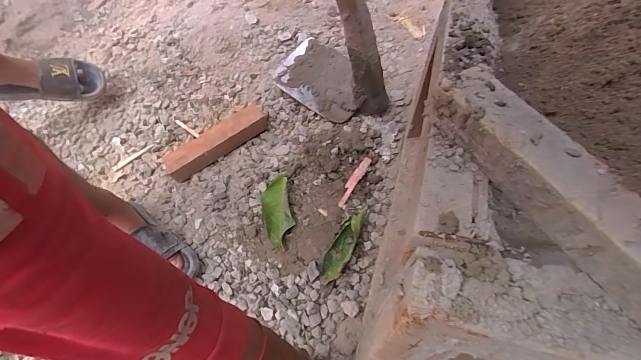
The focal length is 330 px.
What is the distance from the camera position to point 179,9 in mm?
969

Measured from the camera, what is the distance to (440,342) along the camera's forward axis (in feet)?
0.78

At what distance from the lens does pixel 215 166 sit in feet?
2.33

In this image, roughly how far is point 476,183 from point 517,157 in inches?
1.39

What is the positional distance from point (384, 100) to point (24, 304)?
0.65 meters

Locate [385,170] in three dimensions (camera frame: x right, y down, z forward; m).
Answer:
(0.128, -0.018, 0.656)

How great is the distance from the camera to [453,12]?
0.40 m

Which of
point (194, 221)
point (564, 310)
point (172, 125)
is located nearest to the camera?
point (564, 310)

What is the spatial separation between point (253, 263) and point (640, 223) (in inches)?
20.07

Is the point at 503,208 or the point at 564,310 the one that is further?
the point at 503,208

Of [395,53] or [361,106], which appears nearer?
[361,106]

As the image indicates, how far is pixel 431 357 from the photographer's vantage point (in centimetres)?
28.6

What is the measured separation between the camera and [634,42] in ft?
2.14

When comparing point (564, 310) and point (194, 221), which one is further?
point (194, 221)

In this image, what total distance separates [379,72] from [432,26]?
0.33 metres

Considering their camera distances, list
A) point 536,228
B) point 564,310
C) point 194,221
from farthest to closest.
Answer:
1. point 194,221
2. point 536,228
3. point 564,310

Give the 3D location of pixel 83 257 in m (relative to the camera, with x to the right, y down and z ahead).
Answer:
(-0.130, 0.043, 0.182)

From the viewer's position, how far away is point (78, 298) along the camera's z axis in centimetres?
17.9

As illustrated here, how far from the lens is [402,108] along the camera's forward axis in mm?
720

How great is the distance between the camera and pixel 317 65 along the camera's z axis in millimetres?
787

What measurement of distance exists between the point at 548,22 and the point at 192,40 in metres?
0.87

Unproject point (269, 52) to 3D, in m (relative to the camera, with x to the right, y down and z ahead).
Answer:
(-0.128, -0.320, 0.833)

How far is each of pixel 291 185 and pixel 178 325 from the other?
0.41 metres
